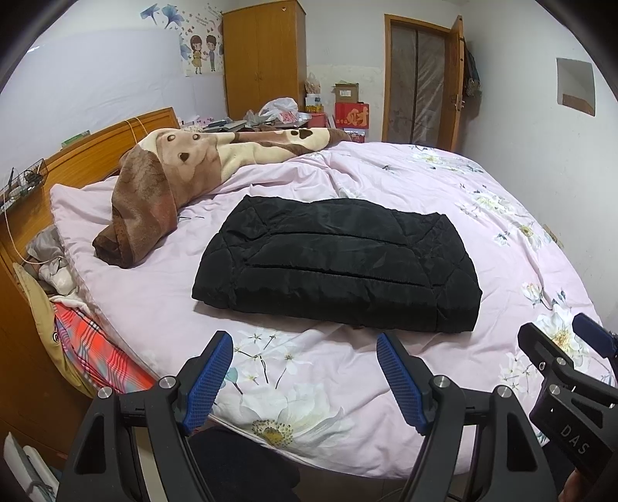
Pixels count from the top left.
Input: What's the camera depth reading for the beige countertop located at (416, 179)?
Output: Not in view
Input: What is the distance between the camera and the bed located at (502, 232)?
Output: Roughly 58.2 centimeters
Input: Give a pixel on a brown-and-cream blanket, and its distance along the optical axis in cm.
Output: (166, 185), 67.3 centimeters
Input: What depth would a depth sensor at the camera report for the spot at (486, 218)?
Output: Roughly 65.4 centimeters
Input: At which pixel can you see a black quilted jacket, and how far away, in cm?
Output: (340, 267), 38.5 centimeters
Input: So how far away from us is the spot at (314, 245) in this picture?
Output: Roughly 41.8 centimeters
